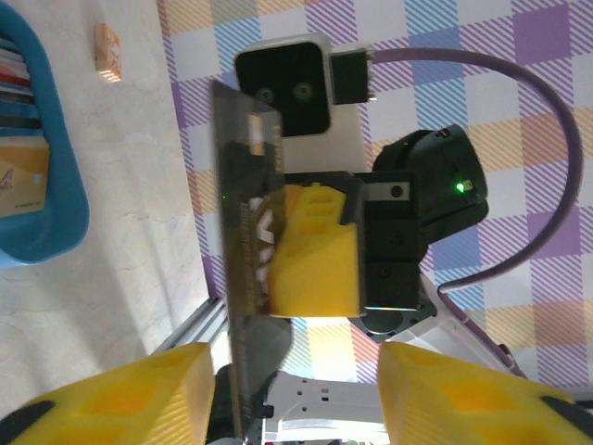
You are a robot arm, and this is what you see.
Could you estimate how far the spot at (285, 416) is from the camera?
397mm
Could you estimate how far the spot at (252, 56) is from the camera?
161mm
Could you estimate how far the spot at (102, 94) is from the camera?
436mm
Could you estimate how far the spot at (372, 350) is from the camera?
745mm
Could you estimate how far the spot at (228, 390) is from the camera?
410mm
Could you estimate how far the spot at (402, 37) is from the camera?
652mm
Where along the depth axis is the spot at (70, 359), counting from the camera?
335mm
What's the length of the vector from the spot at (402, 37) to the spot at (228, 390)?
639mm
